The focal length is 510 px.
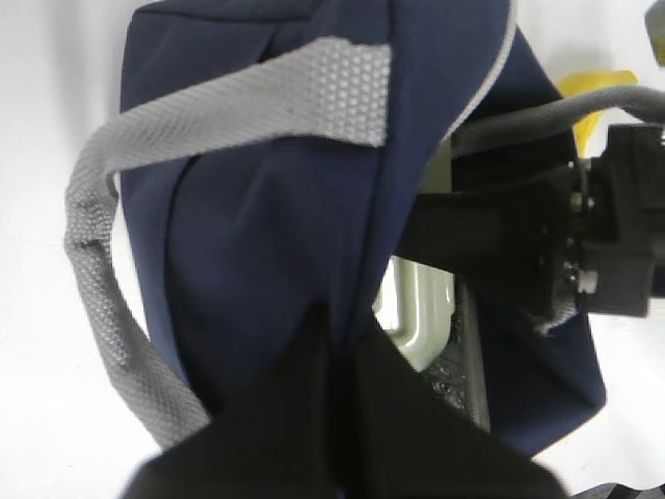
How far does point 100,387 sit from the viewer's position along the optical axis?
0.32 metres

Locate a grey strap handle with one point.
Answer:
(240,103)

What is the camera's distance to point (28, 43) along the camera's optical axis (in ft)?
0.96

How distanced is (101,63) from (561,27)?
31.8 centimetres

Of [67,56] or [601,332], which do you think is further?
[601,332]

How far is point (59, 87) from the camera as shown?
11.81 inches

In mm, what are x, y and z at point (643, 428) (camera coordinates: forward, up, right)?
(435, -166, 263)

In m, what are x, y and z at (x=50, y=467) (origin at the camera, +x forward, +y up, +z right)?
(0.319, -0.145, -0.175)

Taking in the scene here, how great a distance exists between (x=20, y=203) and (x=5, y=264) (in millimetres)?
37

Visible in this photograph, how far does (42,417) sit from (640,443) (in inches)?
18.06

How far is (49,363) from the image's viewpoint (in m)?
0.31

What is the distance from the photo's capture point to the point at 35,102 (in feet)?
0.98

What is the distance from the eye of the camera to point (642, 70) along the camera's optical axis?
398 mm

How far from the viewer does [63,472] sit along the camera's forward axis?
0.32m

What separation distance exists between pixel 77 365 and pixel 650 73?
18.16 inches

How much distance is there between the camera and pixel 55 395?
0.32 metres
